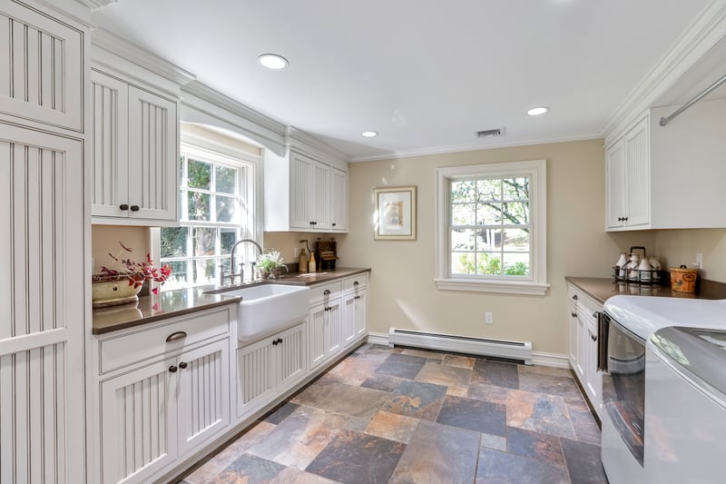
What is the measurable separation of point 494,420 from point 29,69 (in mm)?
3086

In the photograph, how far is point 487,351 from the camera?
3.53m

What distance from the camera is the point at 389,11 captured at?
151cm

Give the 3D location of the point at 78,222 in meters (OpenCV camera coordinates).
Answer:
(-1.17, -0.08, 1.38)

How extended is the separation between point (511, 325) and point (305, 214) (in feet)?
8.05

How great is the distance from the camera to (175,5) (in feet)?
4.82

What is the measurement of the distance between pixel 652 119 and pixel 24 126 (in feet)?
10.9

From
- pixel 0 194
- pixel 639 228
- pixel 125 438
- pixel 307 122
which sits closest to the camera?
pixel 0 194

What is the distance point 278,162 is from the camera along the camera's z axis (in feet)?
10.5

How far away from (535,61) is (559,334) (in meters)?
2.64

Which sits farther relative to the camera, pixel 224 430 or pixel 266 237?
pixel 266 237

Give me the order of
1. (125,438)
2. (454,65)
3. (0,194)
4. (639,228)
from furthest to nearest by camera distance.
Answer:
1. (639,228)
2. (454,65)
3. (125,438)
4. (0,194)

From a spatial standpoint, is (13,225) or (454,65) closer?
(13,225)

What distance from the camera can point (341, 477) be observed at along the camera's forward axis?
181 centimetres

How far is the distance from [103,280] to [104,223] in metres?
0.30

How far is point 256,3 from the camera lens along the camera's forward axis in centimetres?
146

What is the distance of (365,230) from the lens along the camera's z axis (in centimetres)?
418

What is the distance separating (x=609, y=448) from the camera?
1714 millimetres

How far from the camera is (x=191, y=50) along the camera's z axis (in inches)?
71.4

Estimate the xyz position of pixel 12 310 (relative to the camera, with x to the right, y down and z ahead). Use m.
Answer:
(-1.26, 0.24, 1.20)

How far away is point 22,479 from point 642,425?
2342mm

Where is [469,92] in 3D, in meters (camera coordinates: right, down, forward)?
(0.75, -1.05, 2.34)

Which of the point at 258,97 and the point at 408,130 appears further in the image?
the point at 408,130
